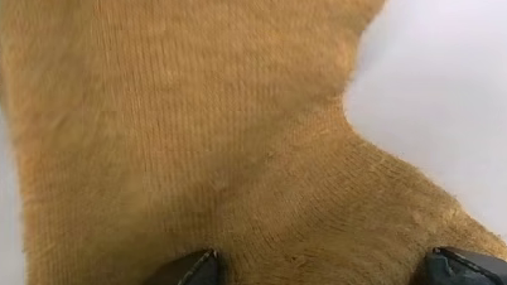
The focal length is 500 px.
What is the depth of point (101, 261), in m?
0.090
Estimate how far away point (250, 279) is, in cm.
9.6
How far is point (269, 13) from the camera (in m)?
0.107
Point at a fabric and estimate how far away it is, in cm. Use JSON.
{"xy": [173, 47], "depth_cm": 9.9}
